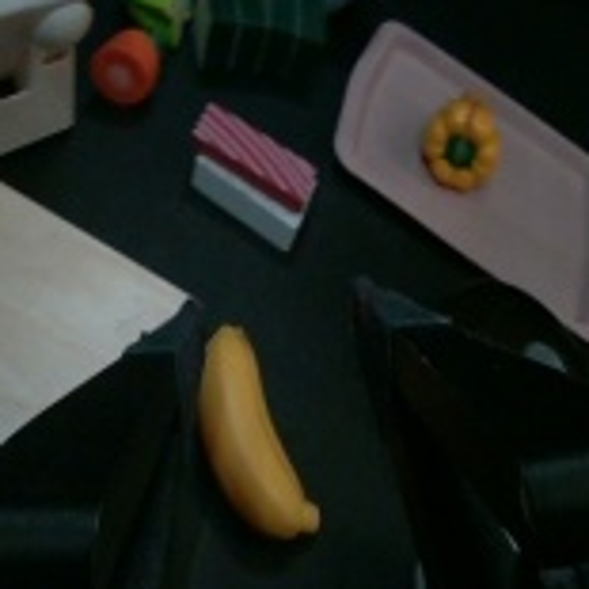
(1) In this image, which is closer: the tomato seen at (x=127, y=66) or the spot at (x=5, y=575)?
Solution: It looks like the spot at (x=5, y=575) is nearer.
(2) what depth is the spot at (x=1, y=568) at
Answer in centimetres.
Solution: It's roughly 7.0 cm from the lens.
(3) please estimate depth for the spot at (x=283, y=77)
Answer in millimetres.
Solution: About 436 mm from the camera.
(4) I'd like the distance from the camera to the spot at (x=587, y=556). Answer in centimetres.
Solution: It's roughly 7.5 cm from the lens.
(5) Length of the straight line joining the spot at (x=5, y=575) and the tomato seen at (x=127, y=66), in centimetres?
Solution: My estimate is 33.1 cm.
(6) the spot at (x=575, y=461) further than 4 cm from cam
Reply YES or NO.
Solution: YES.
